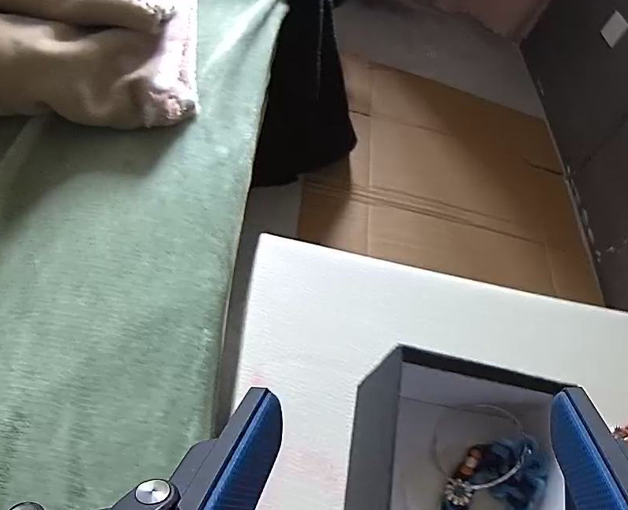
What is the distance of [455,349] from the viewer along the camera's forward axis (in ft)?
0.902

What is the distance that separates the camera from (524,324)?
0.974 ft

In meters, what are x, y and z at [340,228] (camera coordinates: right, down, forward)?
(0.046, -0.047, 0.872)

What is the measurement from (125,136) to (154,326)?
136 millimetres

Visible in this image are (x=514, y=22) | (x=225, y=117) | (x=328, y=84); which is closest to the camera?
(x=225, y=117)

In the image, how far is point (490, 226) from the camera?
969 mm

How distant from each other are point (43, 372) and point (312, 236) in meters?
0.658

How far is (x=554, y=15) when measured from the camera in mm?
1300

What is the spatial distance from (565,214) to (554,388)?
0.992 m

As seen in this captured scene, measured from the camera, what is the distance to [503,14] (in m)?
1.355

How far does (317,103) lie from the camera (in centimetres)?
70.8

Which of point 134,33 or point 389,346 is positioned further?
point 134,33

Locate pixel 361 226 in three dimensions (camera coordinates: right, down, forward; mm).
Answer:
(86, -52, 886)

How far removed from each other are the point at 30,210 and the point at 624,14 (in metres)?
1.341

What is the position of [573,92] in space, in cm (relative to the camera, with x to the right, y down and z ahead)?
(70.6, -46.8, 117.0)

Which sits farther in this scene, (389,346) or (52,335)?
(389,346)

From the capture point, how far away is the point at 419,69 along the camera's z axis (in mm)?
1244

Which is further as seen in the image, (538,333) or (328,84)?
(328,84)

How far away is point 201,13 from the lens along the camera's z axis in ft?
1.331

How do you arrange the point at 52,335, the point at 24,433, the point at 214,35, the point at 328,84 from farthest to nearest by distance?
the point at 328,84, the point at 214,35, the point at 52,335, the point at 24,433

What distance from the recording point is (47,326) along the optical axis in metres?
0.223

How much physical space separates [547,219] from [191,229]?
0.967 metres

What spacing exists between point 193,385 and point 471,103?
3.888 ft
